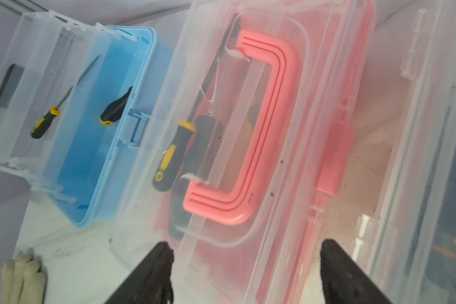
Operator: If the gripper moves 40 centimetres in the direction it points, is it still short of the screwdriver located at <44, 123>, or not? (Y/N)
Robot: N
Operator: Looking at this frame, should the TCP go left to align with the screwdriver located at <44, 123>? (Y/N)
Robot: Y
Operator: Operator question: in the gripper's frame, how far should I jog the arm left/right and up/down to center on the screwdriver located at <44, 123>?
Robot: left by 31.3 centimetres, down by 7.0 centimetres
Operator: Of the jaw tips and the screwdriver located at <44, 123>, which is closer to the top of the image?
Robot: the screwdriver located at <44, 123>
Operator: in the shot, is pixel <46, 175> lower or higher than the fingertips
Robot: higher
